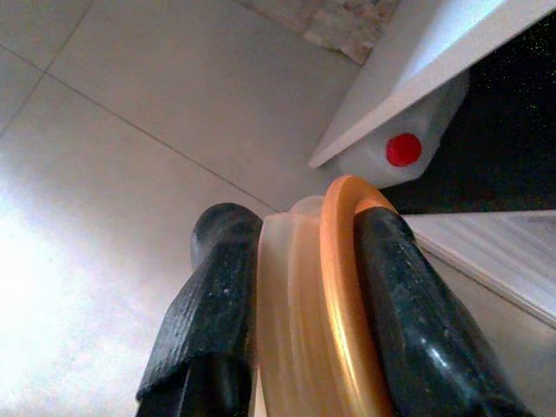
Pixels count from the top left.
From the camera's viewpoint, the farther of pixel 169,136 and the orange-lidded translucent container at 308,296 is pixel 169,136.
Seen from the camera, the red cap at 401,150 lies at a depth of 0.47 m.
Of pixel 344,196 and pixel 453,305, the lower depth value goes to pixel 453,305.
Depth-wise, of pixel 142,396 and pixel 54,393, the nearer is pixel 142,396.
In this image, the depth of pixel 177,101 is roughly 0.67 m.
